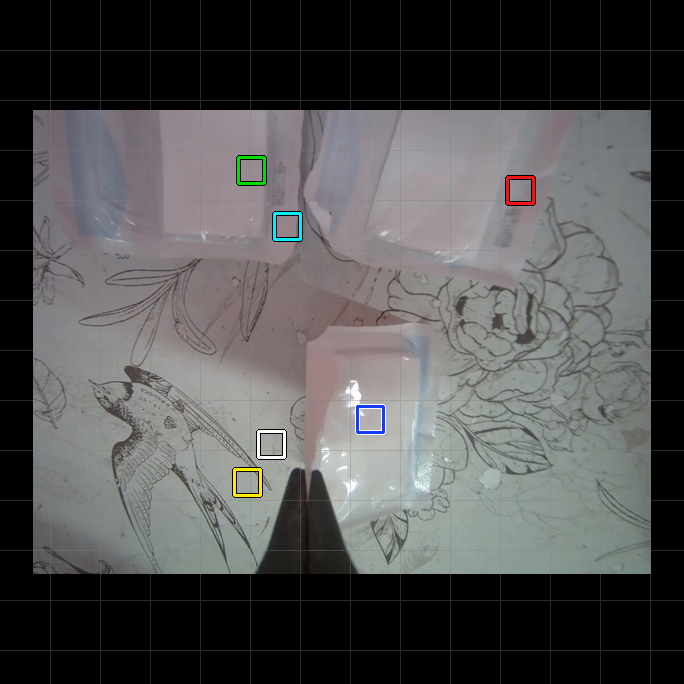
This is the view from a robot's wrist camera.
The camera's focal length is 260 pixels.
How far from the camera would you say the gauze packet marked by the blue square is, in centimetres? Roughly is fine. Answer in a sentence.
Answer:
From the viewpoint of this photo, the gauze packet marked by the blue square is 14 cm away.
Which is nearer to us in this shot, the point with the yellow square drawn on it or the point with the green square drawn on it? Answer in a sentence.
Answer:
Between the point with the yellow square drawn on it and the point with the green square drawn on it, the one closer to the camera is the point with the green square drawn on it.
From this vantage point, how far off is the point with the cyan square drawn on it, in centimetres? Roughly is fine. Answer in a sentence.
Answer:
The depth at the point with the cyan square drawn on it is 12 cm.
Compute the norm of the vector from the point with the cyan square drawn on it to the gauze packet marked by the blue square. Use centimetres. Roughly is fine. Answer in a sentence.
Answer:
The segment joining the point with the cyan square drawn on it and the gauze packet marked by the blue square has a length of 10 cm.
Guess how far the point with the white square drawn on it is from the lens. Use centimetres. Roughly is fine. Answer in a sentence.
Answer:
The distance from the camera to the point with the white square drawn on it is 15 cm.
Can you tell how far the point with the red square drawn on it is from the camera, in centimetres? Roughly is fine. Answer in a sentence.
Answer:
From the lens, the point with the red square drawn on it is about 13 cm away.
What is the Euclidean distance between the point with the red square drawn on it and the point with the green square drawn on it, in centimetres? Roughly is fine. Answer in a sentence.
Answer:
Taking depth into account, the point with the red square drawn on it and the point with the green square drawn on it are 12 cm apart.
